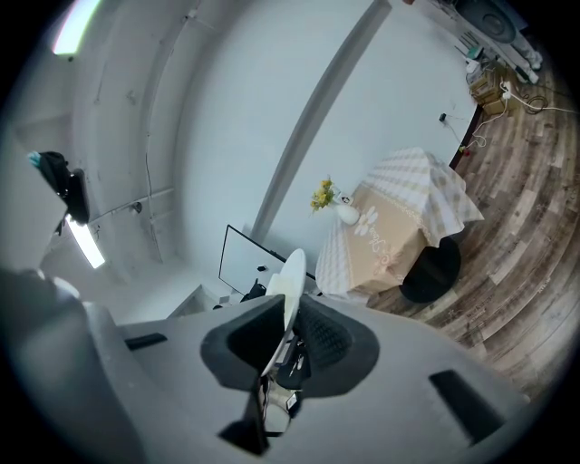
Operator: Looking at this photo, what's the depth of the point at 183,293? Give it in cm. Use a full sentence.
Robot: From the viewpoint of this photo, the point at 183,293 is 226.8 centimetres away.
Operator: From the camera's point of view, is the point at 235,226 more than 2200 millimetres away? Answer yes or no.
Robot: No
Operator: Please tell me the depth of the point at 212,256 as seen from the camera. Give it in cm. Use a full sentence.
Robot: The distance from the camera to the point at 212,256 is 196.1 centimetres.
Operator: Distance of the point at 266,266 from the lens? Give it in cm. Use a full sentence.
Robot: The estimated depth of the point at 266,266 from the camera is 160.3 centimetres.
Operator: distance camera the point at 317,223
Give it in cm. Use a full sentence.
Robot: The point at 317,223 is at a depth of 120.9 centimetres.
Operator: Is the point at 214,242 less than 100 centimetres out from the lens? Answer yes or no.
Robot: No
